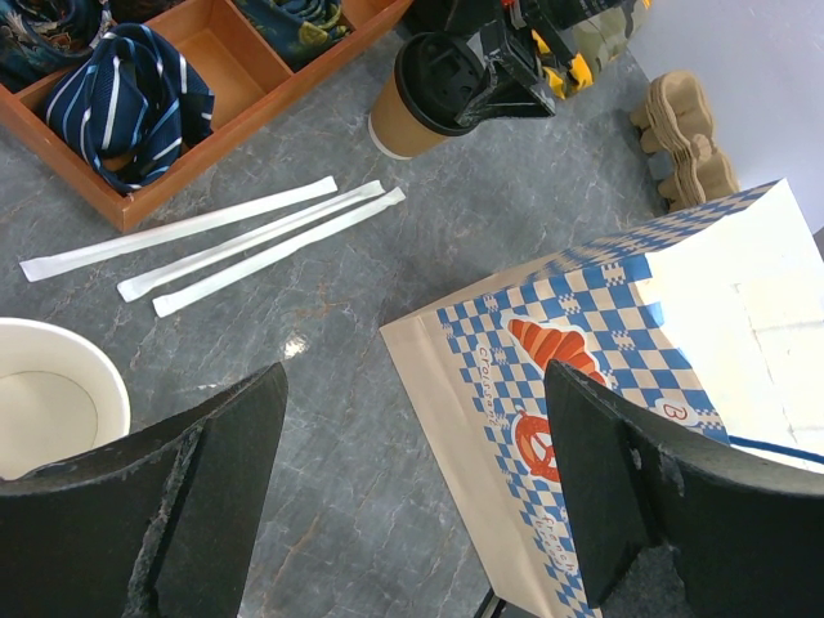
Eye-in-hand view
Q1. I want to know the distance between the gripper fingertips and the white straw near (39, 269).
A1. From the fingertips, the distance to the white straw near (39, 269) comes to 31.9 centimeters.

Q2. In order to align with the bag near (590, 305), should the arm translate left or right?
A2. The bag near (590, 305) is positioned to the gripper's right.

Q3. How far does the TCP still need to travel forward to reach the level of the bag near (590, 305)?
A3. The along-axis distance from the fingertips to the bag near (590, 305) works out to 8.2 centimeters.

